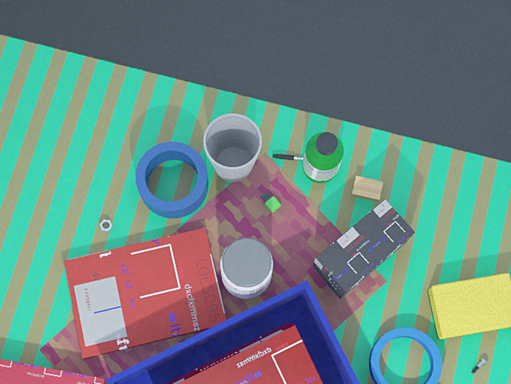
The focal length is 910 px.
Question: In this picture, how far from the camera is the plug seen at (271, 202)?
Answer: 1.34 m, roughly.

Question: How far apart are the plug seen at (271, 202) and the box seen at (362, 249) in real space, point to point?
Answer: Straight line: 0.16 m.

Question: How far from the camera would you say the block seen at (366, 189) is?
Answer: Looks like 1.34 m.

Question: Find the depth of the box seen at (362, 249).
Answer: Estimated at 1.25 m.

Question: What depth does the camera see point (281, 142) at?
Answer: Point (281, 142) sits about 1.37 m away.

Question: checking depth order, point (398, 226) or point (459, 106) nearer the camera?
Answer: I'd say point (398, 226).

